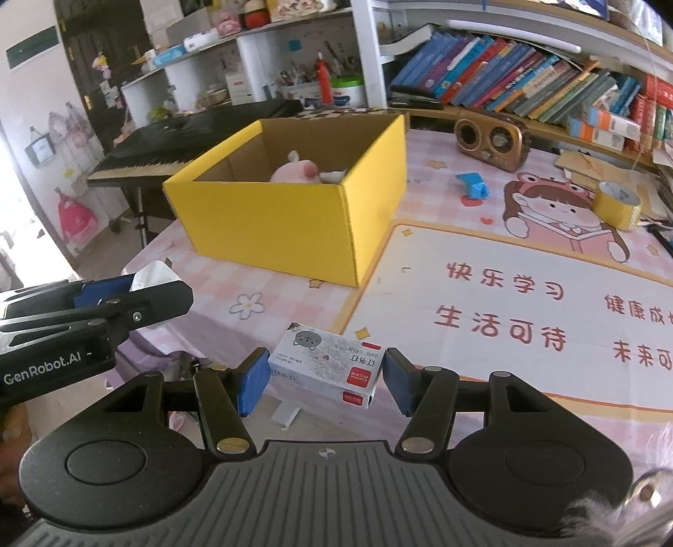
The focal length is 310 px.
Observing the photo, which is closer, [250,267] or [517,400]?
[517,400]

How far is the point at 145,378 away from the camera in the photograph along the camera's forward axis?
0.08 m

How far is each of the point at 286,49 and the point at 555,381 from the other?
3.784ft

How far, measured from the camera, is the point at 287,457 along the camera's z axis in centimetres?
5.1

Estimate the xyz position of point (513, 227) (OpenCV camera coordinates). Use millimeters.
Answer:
(242, -66, 347)

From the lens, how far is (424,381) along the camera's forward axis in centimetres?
9.3

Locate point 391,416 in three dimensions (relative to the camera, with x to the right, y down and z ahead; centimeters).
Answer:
(5.9, 12.1, 25.5)

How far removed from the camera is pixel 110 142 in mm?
1802

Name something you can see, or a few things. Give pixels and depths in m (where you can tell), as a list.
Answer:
- red label (359,377): 0.127 m
- brown radio speaker (492,145): 0.441 m
- pink plush toy (295,173): 0.376 m
- yellow box (274,223): 0.301 m
- yellow tape roll (616,206)

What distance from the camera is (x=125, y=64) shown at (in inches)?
47.32

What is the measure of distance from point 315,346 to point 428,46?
740 millimetres

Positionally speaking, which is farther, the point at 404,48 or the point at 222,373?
the point at 404,48

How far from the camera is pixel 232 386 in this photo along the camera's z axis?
0.10 m

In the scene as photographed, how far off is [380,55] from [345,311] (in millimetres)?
610

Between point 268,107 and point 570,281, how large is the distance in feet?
2.59

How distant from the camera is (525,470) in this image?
0.04 metres

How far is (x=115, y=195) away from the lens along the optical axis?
213.0cm
